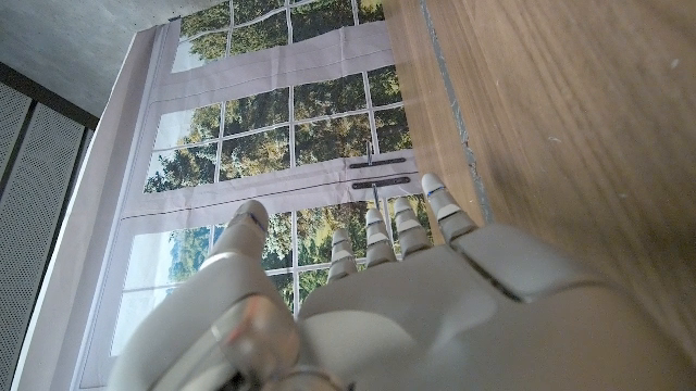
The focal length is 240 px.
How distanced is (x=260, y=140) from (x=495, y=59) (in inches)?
21.28

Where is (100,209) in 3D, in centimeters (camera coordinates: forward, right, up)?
(63.3, -63.3, -1.7)

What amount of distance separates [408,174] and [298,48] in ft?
1.556

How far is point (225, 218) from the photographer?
55.8 cm

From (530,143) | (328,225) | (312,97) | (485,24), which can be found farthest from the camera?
(312,97)

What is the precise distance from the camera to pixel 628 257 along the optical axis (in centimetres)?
10.1

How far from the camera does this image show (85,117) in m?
1.278

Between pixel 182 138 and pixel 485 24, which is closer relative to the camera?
pixel 485 24

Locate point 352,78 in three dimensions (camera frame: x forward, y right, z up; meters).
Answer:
(0.629, 0.026, 0.295)

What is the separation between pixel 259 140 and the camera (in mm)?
611

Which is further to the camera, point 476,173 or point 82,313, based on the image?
point 82,313

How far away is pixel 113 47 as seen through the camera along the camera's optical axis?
3.290 feet

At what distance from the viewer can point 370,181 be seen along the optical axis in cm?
52.9

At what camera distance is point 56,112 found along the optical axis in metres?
1.165

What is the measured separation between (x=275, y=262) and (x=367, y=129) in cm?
34.4

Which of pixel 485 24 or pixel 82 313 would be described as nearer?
pixel 485 24

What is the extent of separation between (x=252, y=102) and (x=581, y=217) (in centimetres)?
69.5

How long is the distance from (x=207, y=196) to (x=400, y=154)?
0.467 meters

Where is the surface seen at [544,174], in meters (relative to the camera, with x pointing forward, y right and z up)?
(0.143, 0.119, 0.015)

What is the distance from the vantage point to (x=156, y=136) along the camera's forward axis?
677 mm

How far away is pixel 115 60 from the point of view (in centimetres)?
105.4

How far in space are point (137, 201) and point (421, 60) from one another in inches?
27.94

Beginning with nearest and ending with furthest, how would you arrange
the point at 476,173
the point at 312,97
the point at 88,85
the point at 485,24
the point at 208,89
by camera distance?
the point at 485,24 → the point at 476,173 → the point at 312,97 → the point at 208,89 → the point at 88,85
